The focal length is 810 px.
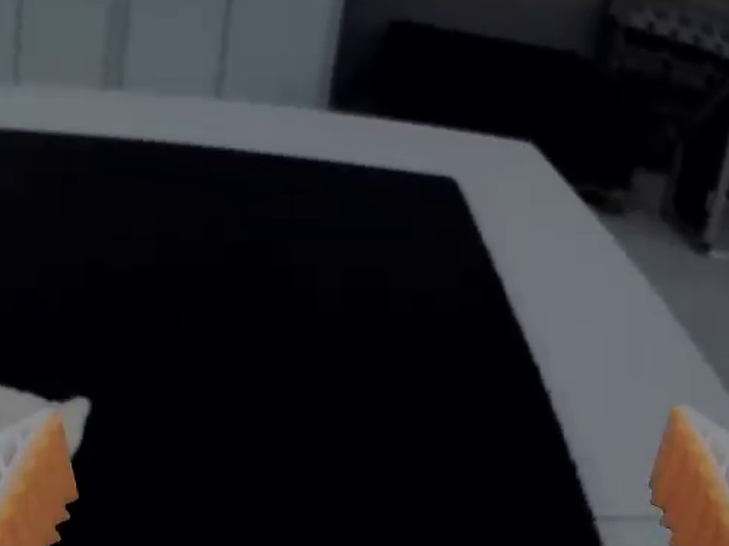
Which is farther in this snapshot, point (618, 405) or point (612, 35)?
point (612, 35)

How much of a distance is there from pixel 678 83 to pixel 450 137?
321.0cm

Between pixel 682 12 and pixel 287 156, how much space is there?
11.712 feet

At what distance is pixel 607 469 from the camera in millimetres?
485

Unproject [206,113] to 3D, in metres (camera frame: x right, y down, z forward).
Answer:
(-0.200, -0.205, 0.997)

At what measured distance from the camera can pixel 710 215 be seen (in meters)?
3.103

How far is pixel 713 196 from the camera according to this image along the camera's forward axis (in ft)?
10.090

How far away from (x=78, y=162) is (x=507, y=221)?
0.449 metres

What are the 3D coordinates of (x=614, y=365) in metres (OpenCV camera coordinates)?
(0.196, 0.071, 0.605)

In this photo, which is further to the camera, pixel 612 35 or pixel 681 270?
pixel 612 35

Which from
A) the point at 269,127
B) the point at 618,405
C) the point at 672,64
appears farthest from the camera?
the point at 672,64

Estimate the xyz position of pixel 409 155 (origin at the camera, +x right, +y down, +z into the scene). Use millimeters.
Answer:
(56, -144, 986)

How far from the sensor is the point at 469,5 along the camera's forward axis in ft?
12.521

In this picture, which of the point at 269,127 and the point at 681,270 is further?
the point at 681,270

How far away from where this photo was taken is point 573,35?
153.23 inches

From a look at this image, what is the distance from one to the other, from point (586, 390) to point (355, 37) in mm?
3557

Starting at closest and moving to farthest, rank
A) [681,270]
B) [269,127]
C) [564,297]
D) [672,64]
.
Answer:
[564,297] < [269,127] < [681,270] < [672,64]

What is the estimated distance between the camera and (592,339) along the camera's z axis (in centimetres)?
63.9

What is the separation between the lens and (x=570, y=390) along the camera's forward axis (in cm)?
56.1

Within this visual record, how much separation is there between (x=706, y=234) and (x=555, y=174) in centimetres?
237.9

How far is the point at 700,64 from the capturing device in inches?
146.82

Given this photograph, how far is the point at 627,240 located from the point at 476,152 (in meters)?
2.203

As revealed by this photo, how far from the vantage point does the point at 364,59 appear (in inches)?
155.12
